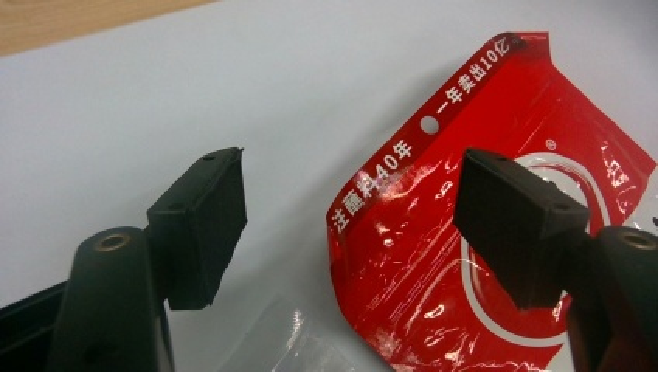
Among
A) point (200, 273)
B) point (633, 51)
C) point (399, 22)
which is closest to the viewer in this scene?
point (200, 273)

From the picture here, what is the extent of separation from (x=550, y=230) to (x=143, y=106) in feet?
0.506

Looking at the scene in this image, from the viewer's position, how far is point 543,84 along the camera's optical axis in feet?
0.512

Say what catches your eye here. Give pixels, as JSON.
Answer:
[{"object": "red packet", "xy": [483, 264]}]

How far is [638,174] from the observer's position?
15.7 cm

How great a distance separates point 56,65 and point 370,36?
5.98 inches

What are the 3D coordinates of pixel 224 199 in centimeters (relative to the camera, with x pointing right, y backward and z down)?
(-2.7, -8.9, 0.4)

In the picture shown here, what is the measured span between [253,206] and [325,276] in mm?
40

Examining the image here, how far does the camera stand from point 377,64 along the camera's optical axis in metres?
0.180

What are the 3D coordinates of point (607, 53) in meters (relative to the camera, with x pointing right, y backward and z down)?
(0.185, -0.220, -0.087)

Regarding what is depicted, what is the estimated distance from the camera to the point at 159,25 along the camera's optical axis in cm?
16.5

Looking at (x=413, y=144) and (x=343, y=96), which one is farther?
(x=343, y=96)

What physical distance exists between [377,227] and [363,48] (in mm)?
110

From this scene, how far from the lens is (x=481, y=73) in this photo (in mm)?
148

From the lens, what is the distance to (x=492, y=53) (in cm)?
15.2

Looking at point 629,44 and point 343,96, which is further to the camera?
point 629,44

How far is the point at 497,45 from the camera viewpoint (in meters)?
0.152

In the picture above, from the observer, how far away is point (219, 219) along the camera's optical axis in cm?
8.6
